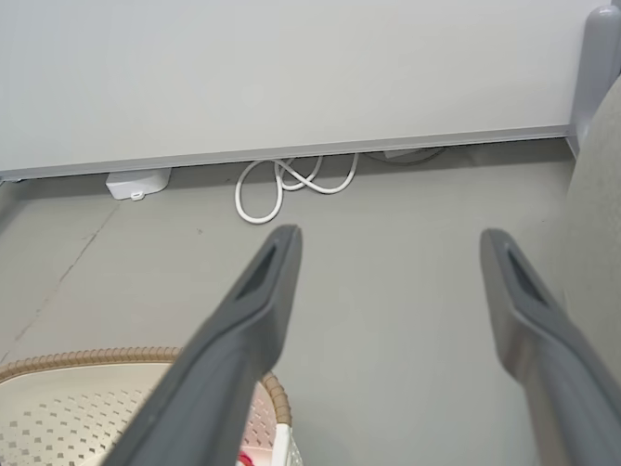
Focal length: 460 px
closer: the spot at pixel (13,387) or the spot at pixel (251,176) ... spot at pixel (13,387)
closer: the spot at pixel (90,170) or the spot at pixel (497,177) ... spot at pixel (497,177)
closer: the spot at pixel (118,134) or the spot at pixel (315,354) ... spot at pixel (315,354)
